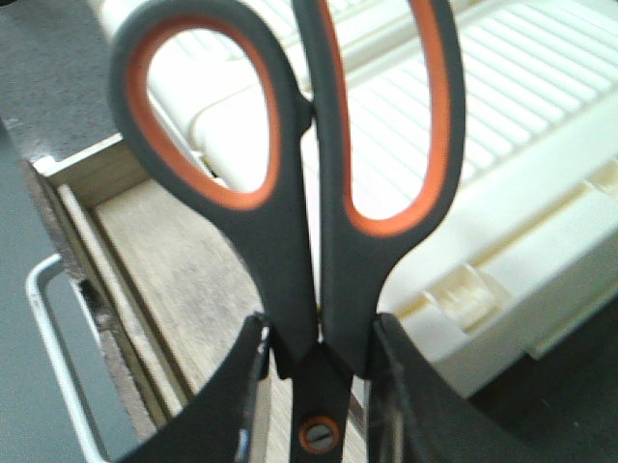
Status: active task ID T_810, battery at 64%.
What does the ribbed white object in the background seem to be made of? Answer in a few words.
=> White moulded plastic
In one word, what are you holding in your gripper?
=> Scissors
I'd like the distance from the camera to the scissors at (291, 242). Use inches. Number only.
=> 4.5
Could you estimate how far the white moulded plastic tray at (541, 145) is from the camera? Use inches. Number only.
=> 8.4
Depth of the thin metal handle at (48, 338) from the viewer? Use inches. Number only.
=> 12.0
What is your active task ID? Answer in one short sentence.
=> My active task ID is T_810.
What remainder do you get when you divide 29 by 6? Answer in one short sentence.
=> The remainder is 5.
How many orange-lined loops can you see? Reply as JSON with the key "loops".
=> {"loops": 2}
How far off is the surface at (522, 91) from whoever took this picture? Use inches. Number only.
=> 9.3
